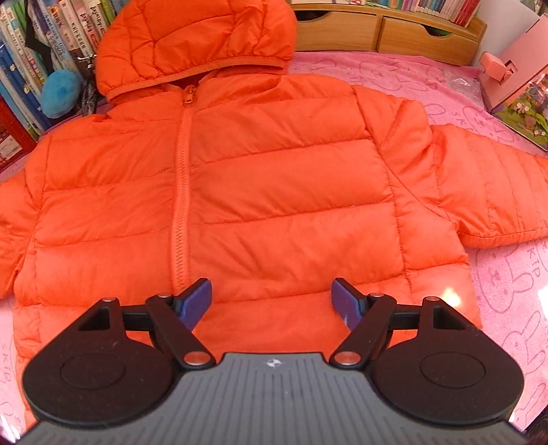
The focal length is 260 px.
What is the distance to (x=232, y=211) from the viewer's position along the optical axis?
0.172m

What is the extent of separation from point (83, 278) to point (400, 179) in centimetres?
26.2

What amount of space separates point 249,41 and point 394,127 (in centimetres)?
16.6

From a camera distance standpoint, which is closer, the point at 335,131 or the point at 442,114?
the point at 335,131

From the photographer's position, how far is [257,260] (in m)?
0.160

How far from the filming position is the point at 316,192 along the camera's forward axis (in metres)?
0.169

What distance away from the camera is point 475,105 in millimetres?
289

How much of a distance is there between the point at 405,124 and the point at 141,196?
0.227 metres

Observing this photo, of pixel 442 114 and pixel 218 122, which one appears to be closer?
pixel 218 122

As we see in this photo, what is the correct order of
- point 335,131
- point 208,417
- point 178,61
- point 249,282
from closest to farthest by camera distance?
1. point 208,417
2. point 249,282
3. point 335,131
4. point 178,61

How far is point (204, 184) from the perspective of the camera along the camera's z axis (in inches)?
7.14

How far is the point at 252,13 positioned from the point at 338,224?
0.226 metres

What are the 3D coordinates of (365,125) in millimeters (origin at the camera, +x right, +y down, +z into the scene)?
(72, -77, 185)

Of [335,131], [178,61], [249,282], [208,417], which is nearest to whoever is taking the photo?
[208,417]

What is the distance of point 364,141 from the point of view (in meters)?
0.183

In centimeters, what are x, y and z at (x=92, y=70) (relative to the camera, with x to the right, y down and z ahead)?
(-27.1, -22.4, 25.3)

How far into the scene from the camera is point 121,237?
0.175m

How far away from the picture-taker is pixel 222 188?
0.578 ft

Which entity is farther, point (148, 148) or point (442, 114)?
point (442, 114)

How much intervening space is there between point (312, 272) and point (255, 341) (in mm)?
56

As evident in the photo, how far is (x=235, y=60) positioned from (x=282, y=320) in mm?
243

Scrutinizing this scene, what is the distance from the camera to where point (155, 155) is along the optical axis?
0.206 m

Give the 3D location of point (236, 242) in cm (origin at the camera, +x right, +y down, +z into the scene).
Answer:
(-2.5, 1.3, 16.4)
